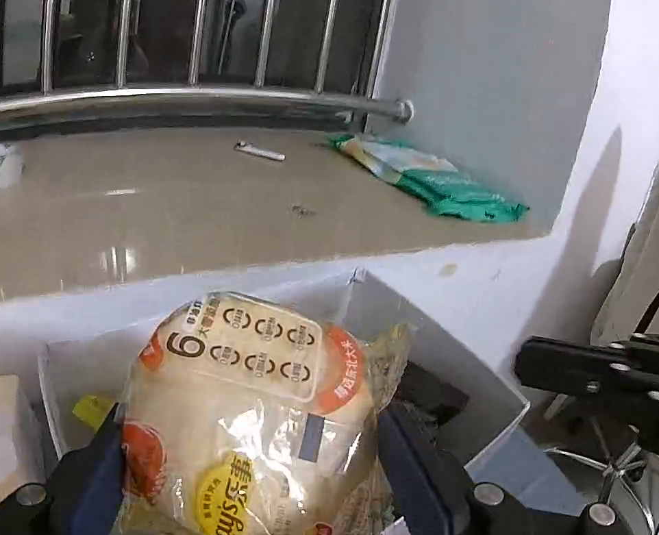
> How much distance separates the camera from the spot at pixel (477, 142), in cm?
77.3 centimeters.
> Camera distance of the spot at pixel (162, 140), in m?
0.666 meters.
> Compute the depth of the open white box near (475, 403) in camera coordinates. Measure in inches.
12.0 inches.
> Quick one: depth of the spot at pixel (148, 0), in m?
0.576 meters.
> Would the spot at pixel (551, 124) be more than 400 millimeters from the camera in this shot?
Yes.
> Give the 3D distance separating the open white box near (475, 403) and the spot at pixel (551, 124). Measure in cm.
55.1 centimeters.
